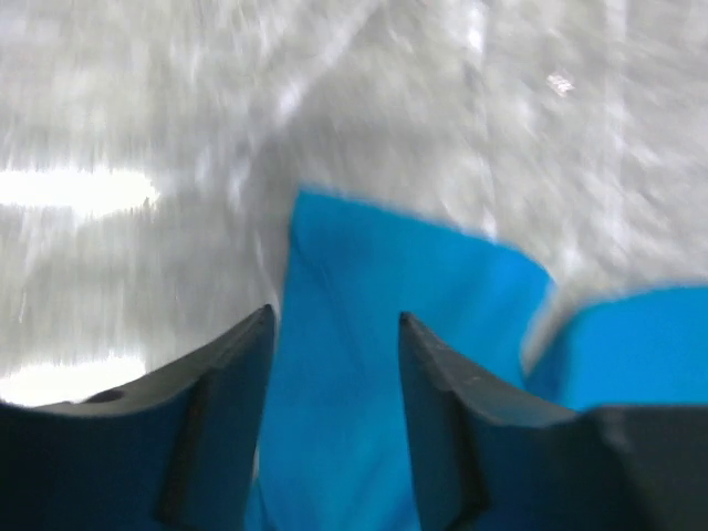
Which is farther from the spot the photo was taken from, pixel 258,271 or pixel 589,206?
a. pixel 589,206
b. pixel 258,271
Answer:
a.
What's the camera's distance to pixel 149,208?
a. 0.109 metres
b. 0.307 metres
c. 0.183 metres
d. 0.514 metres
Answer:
c.
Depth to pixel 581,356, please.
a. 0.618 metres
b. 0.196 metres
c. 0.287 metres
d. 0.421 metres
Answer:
c.
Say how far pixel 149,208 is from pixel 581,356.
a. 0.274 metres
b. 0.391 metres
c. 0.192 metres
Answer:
a.
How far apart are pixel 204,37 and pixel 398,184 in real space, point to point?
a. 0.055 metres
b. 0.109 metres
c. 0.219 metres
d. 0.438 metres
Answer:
b.
